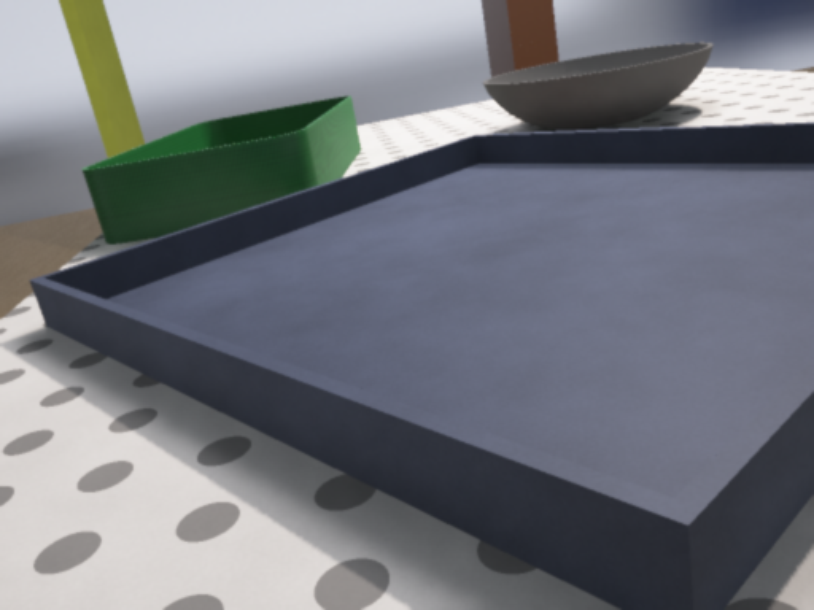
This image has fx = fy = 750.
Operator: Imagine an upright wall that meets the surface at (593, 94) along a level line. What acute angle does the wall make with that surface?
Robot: Approx. 34°
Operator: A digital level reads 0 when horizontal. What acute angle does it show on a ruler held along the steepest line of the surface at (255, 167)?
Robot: Approx. 90°
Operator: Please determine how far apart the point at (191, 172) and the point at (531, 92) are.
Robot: Approx. 9in
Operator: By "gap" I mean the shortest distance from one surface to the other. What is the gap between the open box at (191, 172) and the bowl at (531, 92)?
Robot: Approx. 4in
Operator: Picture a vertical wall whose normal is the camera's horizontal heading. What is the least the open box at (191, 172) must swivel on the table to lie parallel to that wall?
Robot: Approx. 87°
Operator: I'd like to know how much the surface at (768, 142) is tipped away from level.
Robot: Approx. 90°
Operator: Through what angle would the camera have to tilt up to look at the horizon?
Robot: Approx. 20°
